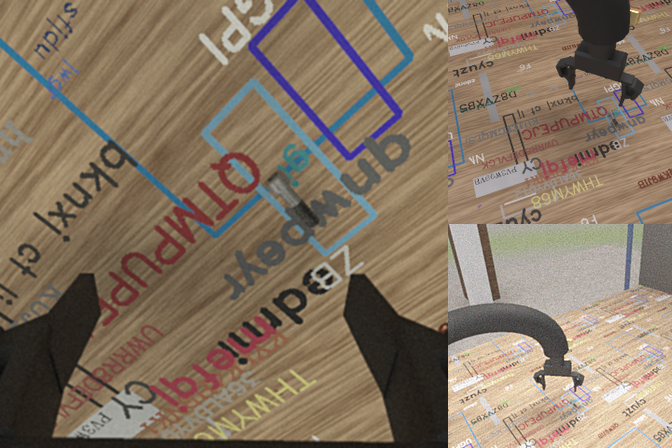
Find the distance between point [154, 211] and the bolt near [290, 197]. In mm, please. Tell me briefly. The distance of point [154, 211] from the bolt near [290, 197] is about 78 mm.
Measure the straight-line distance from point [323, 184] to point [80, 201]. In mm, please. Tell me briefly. As the crow flies, point [323, 184] to point [80, 201] is 139 mm.
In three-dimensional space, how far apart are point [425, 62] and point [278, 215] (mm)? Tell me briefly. As the crow flies, point [425, 62] to point [278, 215] is 103 mm.
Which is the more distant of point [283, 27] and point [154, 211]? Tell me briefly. For point [283, 27] versus point [154, 211], the deeper object is point [154, 211].
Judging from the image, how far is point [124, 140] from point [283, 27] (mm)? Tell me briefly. From point [124, 140] to point [283, 27] it is 97 mm.
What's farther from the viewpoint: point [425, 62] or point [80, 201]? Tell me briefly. Of the pair point [425, 62] and point [80, 201], the one farther out is point [80, 201].
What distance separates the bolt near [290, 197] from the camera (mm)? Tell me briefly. The camera sees the bolt near [290, 197] at a depth of 188 mm.
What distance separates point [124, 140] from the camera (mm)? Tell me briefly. Relative to the camera, point [124, 140] sits at a depth of 185 mm.
